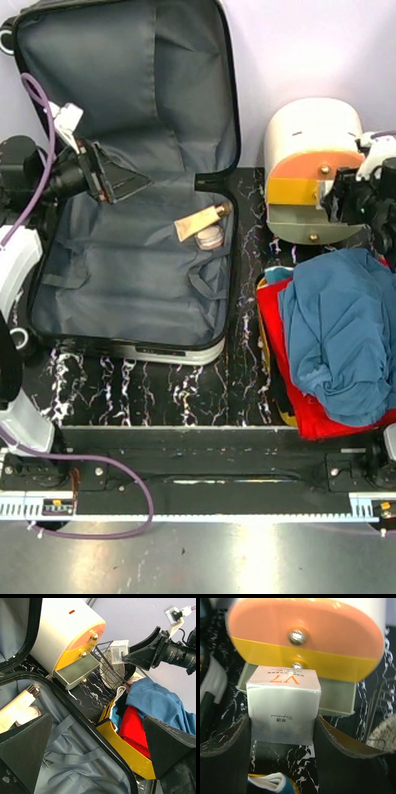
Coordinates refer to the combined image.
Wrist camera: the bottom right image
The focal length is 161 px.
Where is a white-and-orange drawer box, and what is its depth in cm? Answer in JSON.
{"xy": [305, 634], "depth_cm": 19.6}
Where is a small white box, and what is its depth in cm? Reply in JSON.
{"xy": [283, 708], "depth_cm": 12.0}
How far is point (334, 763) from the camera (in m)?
0.076
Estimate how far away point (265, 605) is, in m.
0.179
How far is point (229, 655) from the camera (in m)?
0.440
